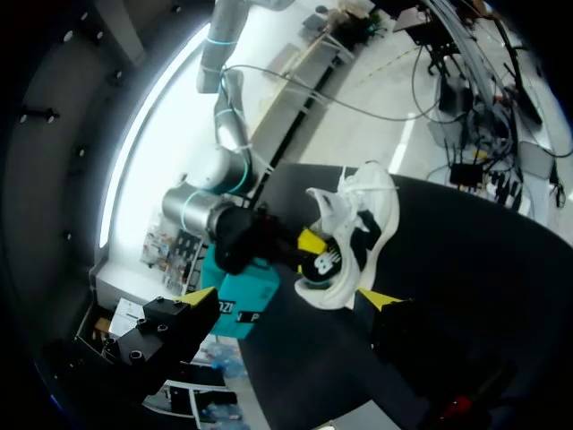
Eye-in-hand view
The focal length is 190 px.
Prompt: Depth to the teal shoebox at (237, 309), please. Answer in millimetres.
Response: approx. 501 mm

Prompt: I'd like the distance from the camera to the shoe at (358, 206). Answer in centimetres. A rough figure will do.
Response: approx. 28 cm

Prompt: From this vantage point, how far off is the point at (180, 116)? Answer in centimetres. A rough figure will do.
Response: approx. 234 cm

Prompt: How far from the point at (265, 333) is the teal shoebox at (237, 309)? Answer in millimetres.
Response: approx. 111 mm

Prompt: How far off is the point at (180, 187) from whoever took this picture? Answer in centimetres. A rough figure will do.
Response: approx. 38 cm

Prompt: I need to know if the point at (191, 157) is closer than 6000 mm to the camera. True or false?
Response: true

